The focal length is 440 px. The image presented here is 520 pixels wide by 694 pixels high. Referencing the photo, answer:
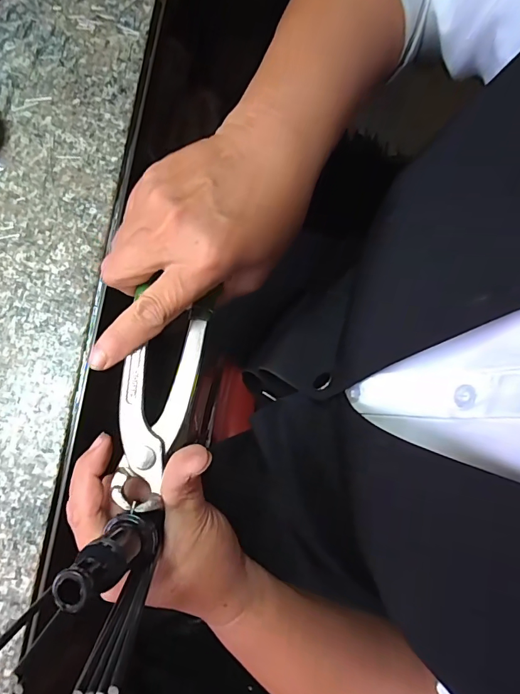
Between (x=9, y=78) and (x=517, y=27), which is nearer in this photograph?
(x=517, y=27)

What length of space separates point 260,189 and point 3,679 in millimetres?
328

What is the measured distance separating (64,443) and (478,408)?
247 mm

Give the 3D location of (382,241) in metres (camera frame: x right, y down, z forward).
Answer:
(0.062, -0.058, 0.268)

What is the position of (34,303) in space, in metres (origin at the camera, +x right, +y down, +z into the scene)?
(-0.178, -0.033, 0.309)

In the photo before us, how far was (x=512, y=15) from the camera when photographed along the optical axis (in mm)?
239

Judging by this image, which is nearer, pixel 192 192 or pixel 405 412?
pixel 192 192

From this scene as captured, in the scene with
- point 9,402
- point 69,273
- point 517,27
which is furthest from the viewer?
point 69,273

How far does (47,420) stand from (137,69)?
1.051 feet

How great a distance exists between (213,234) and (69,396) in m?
0.173

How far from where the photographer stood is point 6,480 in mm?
270

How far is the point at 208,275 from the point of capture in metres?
0.206

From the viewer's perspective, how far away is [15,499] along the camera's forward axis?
0.878 feet

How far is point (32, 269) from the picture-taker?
0.316 meters

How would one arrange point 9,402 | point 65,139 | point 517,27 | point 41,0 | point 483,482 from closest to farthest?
point 483,482 < point 517,27 < point 9,402 < point 65,139 < point 41,0

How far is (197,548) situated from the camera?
0.211m

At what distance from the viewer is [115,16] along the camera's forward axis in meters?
0.402

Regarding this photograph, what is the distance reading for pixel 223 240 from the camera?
20.3cm

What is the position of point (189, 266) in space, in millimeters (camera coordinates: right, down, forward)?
(-37, -38, 205)

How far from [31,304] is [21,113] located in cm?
18.0

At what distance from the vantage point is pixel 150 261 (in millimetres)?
209

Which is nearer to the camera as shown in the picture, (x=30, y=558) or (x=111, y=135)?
(x=30, y=558)

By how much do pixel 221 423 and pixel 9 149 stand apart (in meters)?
0.450
